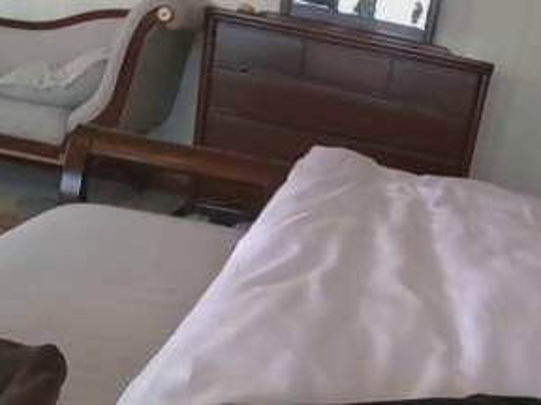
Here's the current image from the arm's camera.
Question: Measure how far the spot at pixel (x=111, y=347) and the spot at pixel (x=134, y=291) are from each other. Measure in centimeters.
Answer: 20.4cm

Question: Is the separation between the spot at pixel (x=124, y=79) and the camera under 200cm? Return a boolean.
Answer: False

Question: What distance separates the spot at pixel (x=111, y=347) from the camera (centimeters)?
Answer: 97.9cm

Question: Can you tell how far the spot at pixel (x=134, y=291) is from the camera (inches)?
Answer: 46.3in

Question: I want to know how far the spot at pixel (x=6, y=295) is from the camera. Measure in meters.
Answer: 1.100m

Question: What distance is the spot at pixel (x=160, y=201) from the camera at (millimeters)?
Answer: 3345mm

